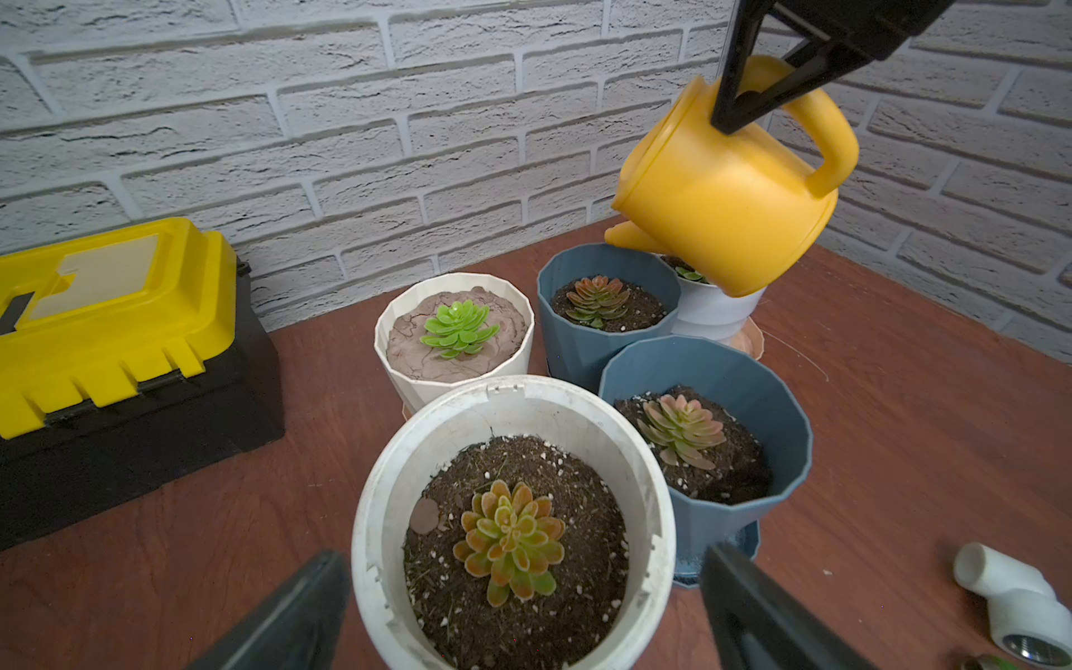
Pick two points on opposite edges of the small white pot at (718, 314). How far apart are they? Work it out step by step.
Real span ≈ 7.9 cm
Opposite edges: (678, 305), (750, 315)
Span in the image = √((750 - 678)² + (315 - 305)²) = 73 px
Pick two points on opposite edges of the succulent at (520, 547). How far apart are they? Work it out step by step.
Real span ≈ 5.7 cm
Opposite edges: (465, 534), (562, 558)
Span in the image = √((562 - 465)² + (558 - 534)²) = 100 px
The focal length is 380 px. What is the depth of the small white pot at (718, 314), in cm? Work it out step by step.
Depth = focal length × real span / span in the image = 380 × 7.9 / 73 = 41.1 cm
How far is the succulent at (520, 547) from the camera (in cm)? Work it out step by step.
Depth = focal length × real span / span in the image = 380 × 5.7 / 100 = 21.7 cm
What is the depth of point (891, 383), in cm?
41.9
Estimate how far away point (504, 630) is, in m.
0.20
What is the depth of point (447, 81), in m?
0.49
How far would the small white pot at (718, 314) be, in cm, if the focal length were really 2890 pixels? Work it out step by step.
Depth = focal length × real span / span in the image = 2890 × 7.9 / 73 = 312.8 cm
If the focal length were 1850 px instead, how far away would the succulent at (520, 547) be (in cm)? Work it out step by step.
Depth = focal length × real span / span in the image = 1850 × 5.7 / 100 = 105.5 cm
